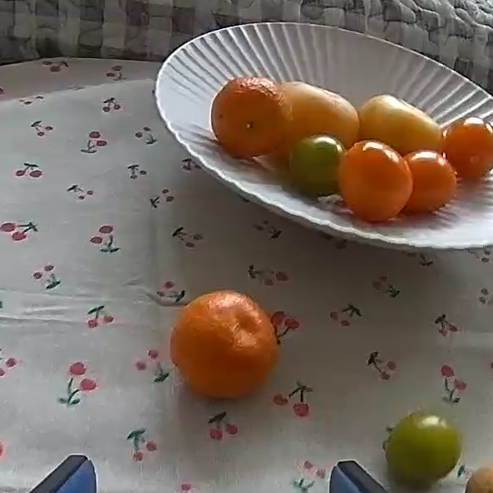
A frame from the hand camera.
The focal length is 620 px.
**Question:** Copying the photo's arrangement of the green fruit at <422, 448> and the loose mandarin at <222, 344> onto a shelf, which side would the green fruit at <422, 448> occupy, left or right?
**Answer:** Right

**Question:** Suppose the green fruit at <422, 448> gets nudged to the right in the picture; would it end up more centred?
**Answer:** No

